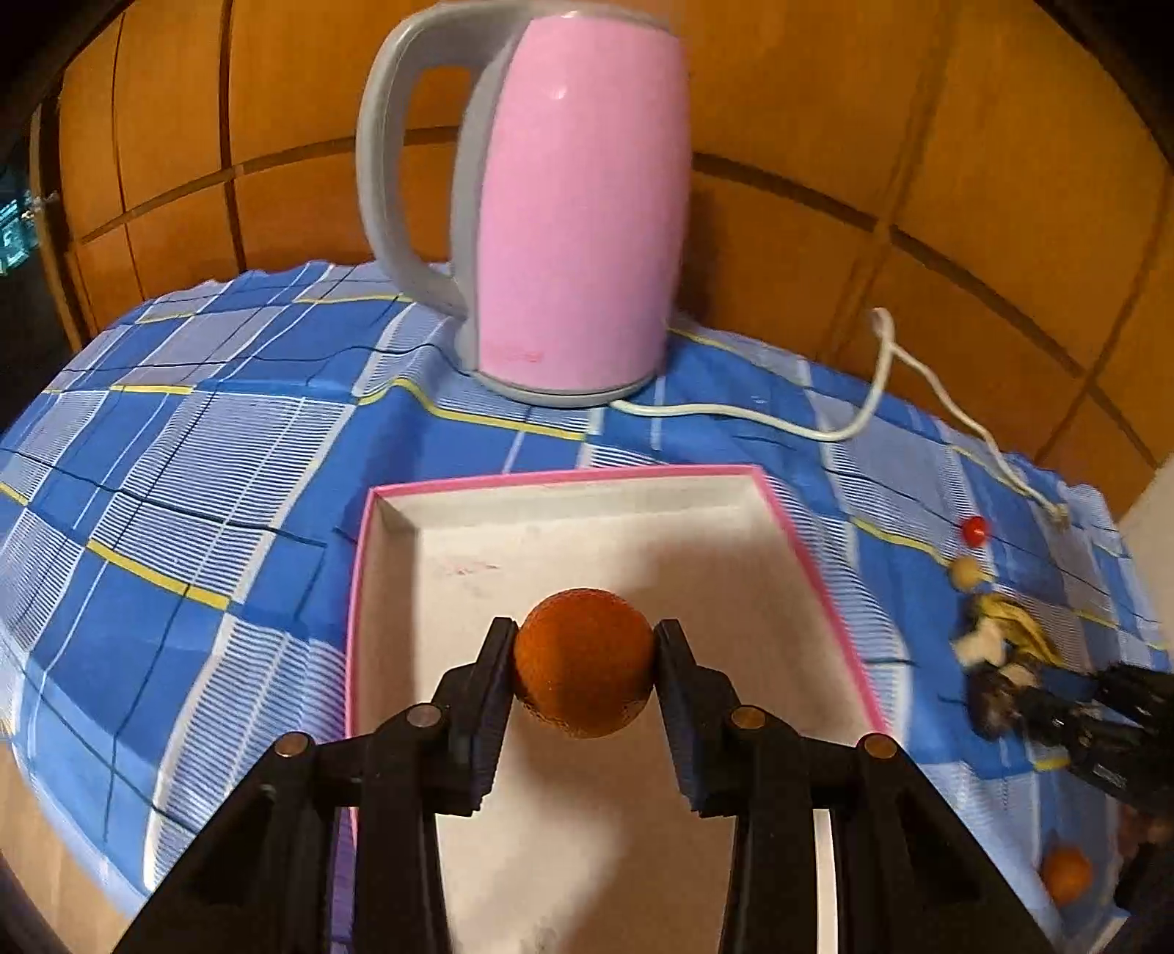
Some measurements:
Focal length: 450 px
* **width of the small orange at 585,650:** 37 mm.
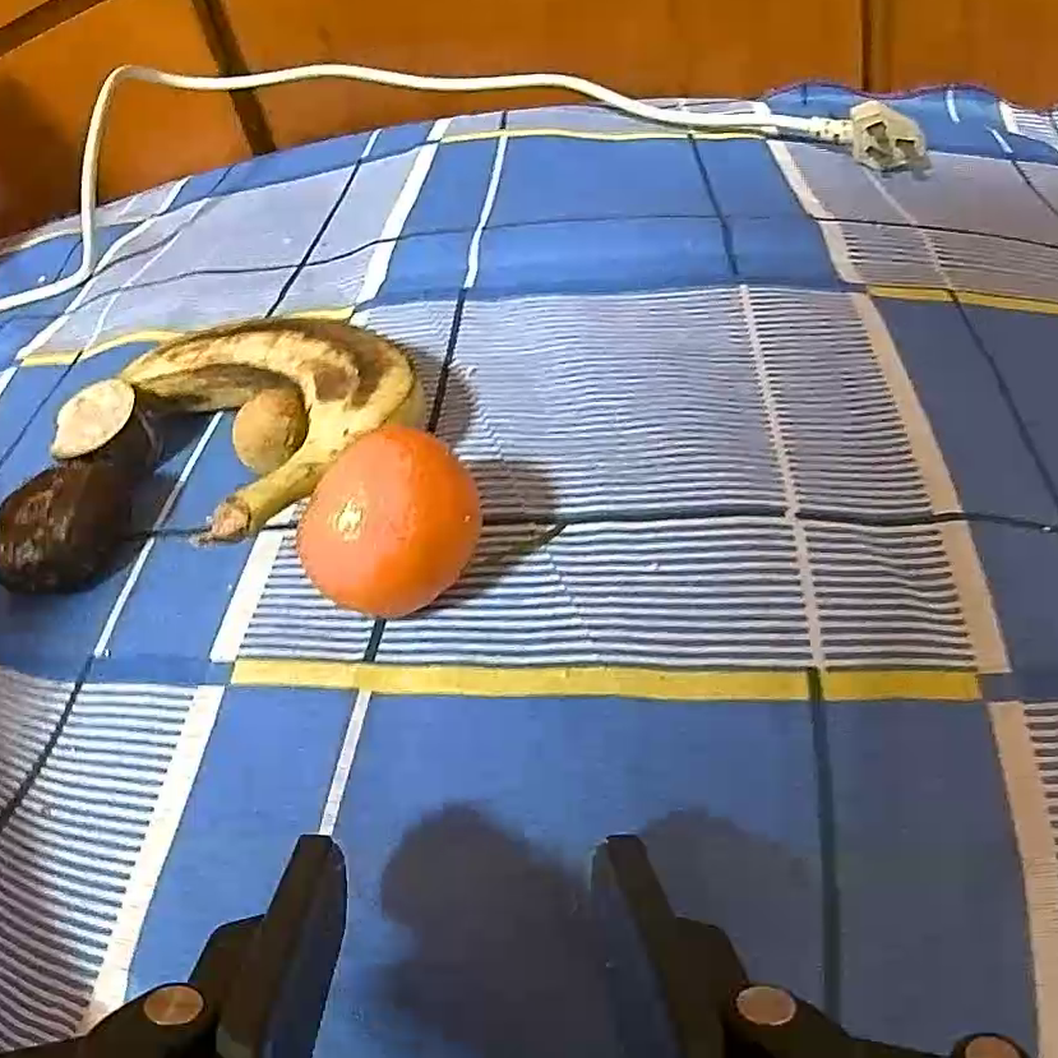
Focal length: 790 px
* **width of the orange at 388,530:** 35 mm.
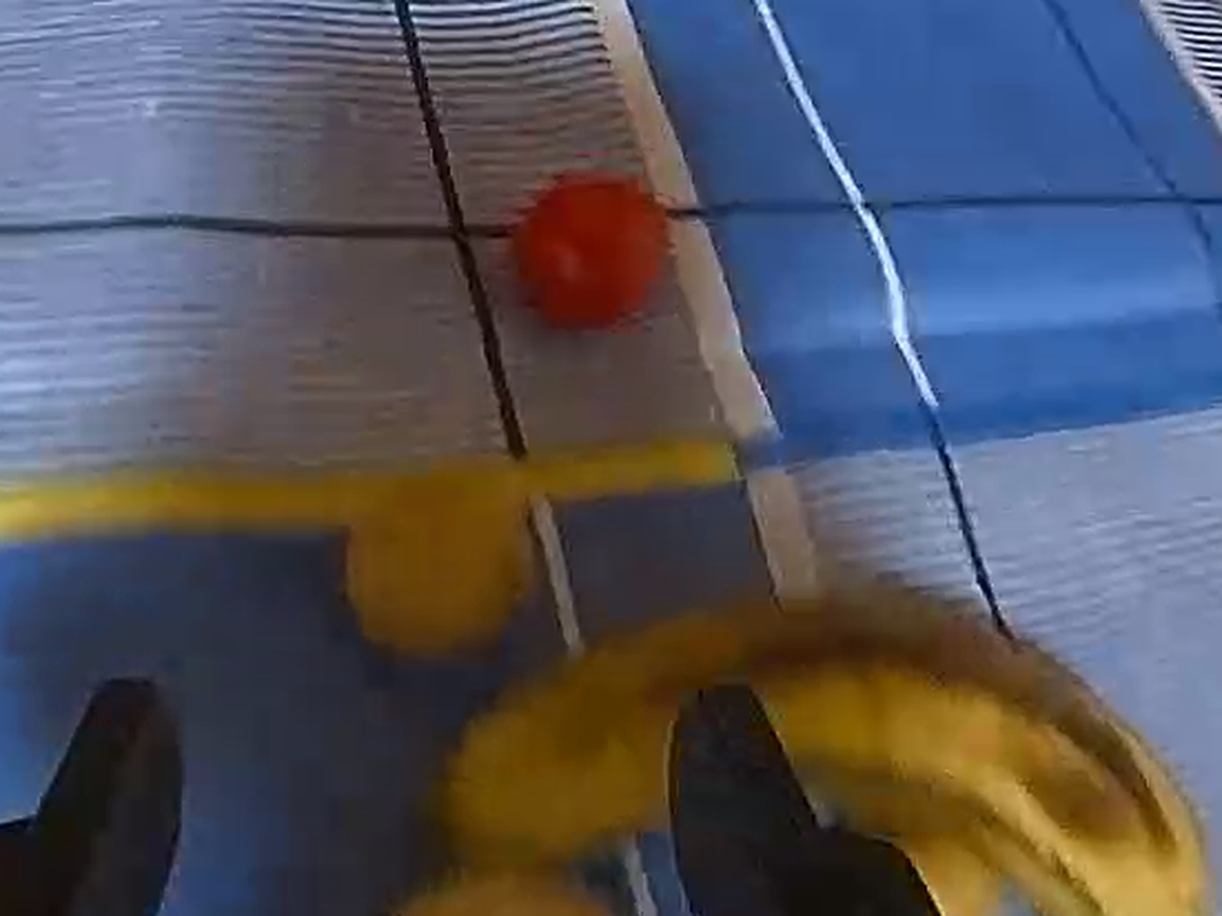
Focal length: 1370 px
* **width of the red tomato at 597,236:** 25 mm.
